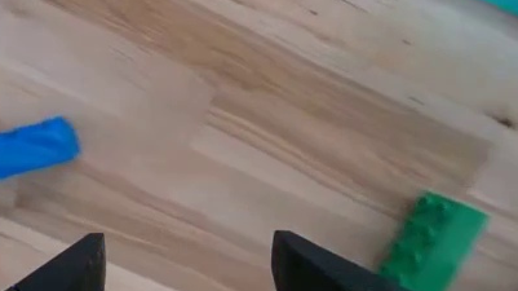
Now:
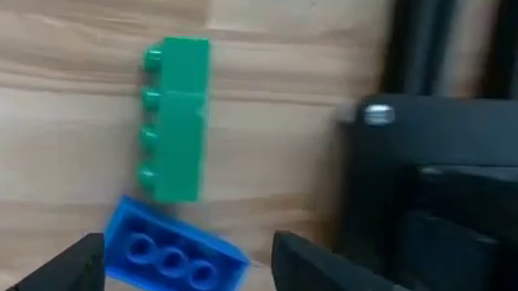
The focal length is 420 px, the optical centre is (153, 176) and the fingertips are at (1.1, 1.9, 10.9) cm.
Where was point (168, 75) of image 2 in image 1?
[451, 226]
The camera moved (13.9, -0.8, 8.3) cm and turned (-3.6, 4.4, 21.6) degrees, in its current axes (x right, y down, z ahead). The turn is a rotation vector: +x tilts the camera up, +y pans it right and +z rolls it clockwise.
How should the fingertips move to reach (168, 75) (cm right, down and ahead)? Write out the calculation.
Match in image 1: (451, 226)
Lens distortion: small
Without the rotation = (451, 226) rotated by (3.6, -4.4, -21.6) degrees = (399, 96)
Shift in x = 399 - 168 = 231 px
Pixels from centre = 399 - 153 = 246 px
Depth = (focal length · move right - pixels from centre · move ahead) / shift = (420 · 13.9 - 246 · 8.3) / 231 = (5838 - 2041.8) / 231 = 3796.2 / 231 = 16.4 cm
Right of the camera = (x - centre x) · depth / focal length = (168 - 153) · 16.4 / 420 = 0.6 cm
Down from the camera = (y - centre y) · depth / focal length = (75 - 176) · 16.4 / 420 = -3.9 cm
From the fingertips = (right, down, depth) - fingertips = (0.6, -3.9, 16.4) - (1.1, 1.9, 10.9) = (-0.5, -5.8, 5.5) cm
If I closed now, would that point be between the fingertips? no
